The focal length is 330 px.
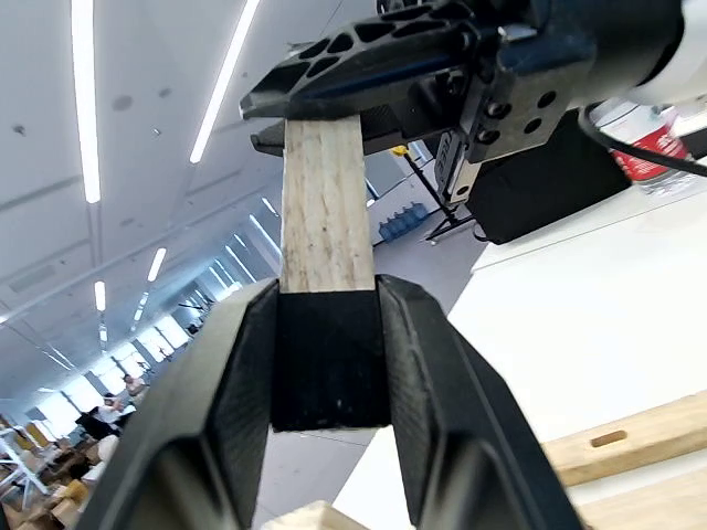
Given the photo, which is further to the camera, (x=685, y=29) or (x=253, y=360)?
(x=685, y=29)

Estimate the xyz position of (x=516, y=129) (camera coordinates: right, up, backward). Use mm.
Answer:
(74, 68, -151)

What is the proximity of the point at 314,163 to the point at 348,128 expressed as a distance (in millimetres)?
21

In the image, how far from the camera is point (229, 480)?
0.202ft

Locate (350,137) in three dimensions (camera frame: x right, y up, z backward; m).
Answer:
(-0.001, 0.053, -0.124)

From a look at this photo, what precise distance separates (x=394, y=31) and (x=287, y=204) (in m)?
0.082

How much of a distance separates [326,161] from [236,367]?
8.2 cm

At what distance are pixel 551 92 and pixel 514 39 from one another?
1.18 inches

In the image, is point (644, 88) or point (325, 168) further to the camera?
point (644, 88)

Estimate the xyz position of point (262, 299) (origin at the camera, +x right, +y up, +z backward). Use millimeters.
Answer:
(-22, -5, -81)

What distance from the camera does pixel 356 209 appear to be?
4.37 inches

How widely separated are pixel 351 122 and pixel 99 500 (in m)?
0.125

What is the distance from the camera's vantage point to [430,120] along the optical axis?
160 mm

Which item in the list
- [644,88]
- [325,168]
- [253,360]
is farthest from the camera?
[644,88]

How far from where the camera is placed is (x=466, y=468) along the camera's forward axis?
53 millimetres

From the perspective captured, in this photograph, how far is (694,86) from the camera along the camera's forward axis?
166 millimetres

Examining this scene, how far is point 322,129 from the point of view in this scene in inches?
4.96

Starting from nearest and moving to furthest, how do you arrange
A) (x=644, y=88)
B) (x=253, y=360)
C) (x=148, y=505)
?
(x=148, y=505), (x=253, y=360), (x=644, y=88)

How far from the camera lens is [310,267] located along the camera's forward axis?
0.102 metres

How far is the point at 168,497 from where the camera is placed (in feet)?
0.171

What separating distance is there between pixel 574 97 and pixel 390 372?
0.162 m

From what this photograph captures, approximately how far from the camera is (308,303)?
9.6 centimetres
